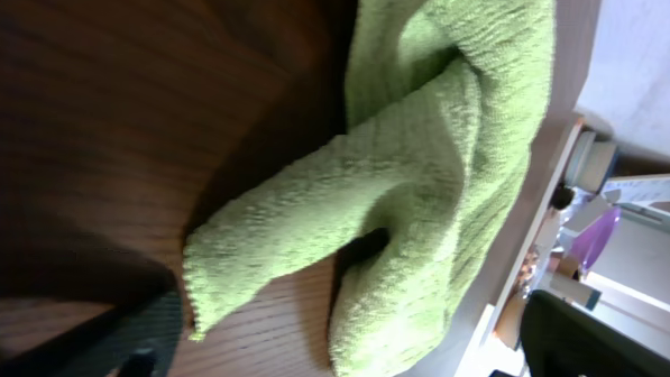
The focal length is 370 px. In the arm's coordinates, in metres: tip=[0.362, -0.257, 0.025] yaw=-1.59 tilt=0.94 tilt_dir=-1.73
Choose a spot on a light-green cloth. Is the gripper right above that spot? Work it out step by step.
Light-green cloth: at (418, 176)
Going straight down, the gripper lands at: (269, 258)
Gap right in the picture: about 0.048 m
Gap up in the picture: about 0.014 m
Picture right, in the arm's axes = (cos(yaw), sin(yaw)) = (cos(-1.59), sin(-1.59)) = (-0.019, -1.000)
Picture up, in the arm's axes = (-sin(yaw), cos(yaw)) = (1.000, -0.019)
Move = gap right * picture right + gap up * picture up = 0.048 * (-0.019, -1.000) + 0.014 * (1.000, -0.019) = (0.013, -0.048) m
Target = tip + move = (0.362, -0.257) + (0.013, -0.048) = (0.375, -0.305) m
Length of the move = sqrt(0.013^2 + (-0.048)^2) = 0.050 m
Lined up (within 0.02 m)? 0.050 >= 0.02, so no
